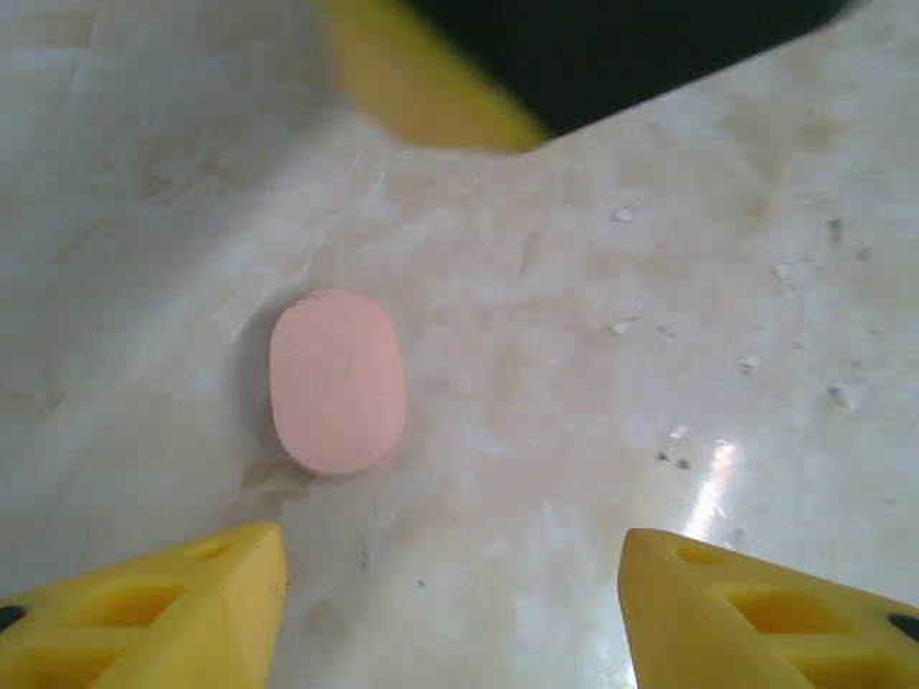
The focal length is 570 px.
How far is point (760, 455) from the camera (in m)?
0.210
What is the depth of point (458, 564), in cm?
18.2
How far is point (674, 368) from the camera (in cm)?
21.7
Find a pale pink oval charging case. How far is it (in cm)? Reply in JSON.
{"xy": [336, 359], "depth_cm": 19.8}
